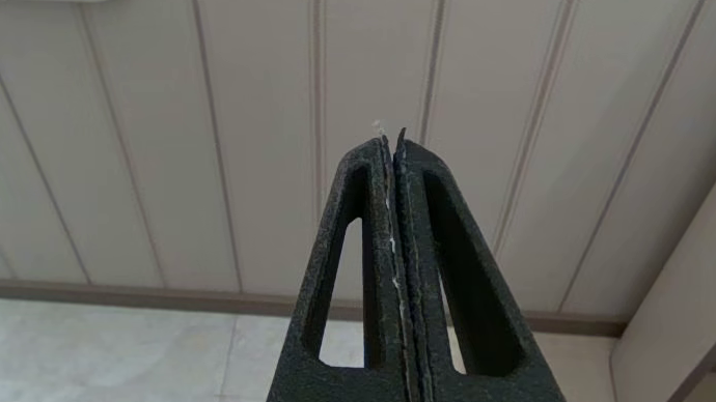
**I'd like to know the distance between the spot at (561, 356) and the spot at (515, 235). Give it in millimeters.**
Straight line: 260 mm.

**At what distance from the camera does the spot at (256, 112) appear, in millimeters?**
807 mm.

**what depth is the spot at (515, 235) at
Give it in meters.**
0.959 m from the camera.

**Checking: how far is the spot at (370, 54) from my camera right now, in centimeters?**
Around 74.2 cm.

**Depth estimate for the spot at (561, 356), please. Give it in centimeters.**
109.0 cm from the camera.

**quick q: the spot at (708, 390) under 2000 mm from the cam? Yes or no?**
Yes.

